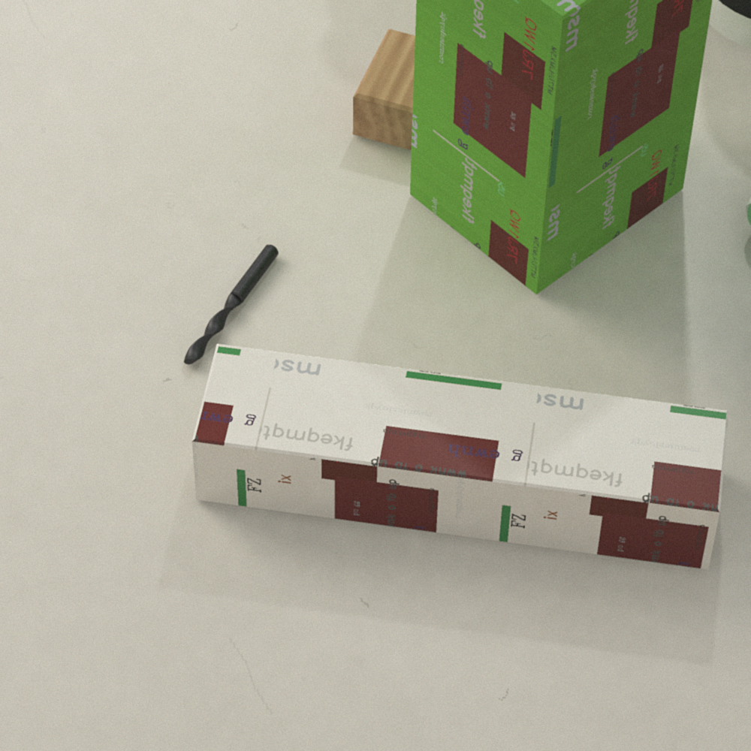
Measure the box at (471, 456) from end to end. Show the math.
Real span ≈ 17.2 cm
Opposite edges: (197, 419), (721, 490)
Span in pixels = sqrt((721 - 197)^2 + (490 - 419)^2) = 529 px
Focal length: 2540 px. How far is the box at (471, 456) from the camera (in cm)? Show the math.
Depth = focal length * real span / span in pixels = 2540 * 17.2 / 529 = 82.6 cm
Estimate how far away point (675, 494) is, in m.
0.82
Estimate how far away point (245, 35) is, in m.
1.00
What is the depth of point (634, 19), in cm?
84.3
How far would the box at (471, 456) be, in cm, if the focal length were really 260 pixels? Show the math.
Depth = focal length * real span / span in pixels = 260 * 17.2 / 529 = 8.5 cm
